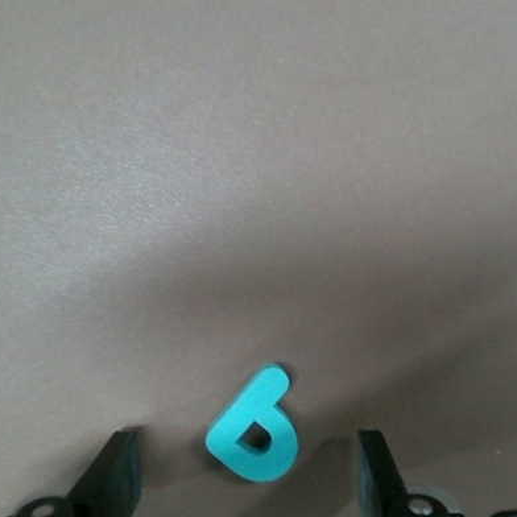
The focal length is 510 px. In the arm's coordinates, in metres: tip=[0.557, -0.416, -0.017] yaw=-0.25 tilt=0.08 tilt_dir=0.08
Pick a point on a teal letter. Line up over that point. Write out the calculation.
Teal letter: at (253, 426)
Going straight down, the gripper lands at: (247, 452)
Offset right in the picture ≈ 0.002 m
Offset up in the picture ≈ 0.011 m
Picture right, in the arm's axes = (cos(yaw), sin(yaw)) = (cos(-0.25), sin(-0.25)) = (0.969, -0.247)
Picture up, in the arm's axes = (-sin(yaw), cos(yaw)) = (0.247, 0.969)
Move = offset right × picture right + offset up × picture up = 0.002 × (0.969, -0.247) + 0.011 × (0.247, 0.969) = (0.005, 0.010) m
New position = tip + move = (0.557, -0.416) + (0.005, 0.010) = (0.562, -0.406) m
Distance to move = √(0.005² + 0.010²) = 0.011 m
Lined up before the move (within 0.02 m)? 0.011 < 0.02, so yes
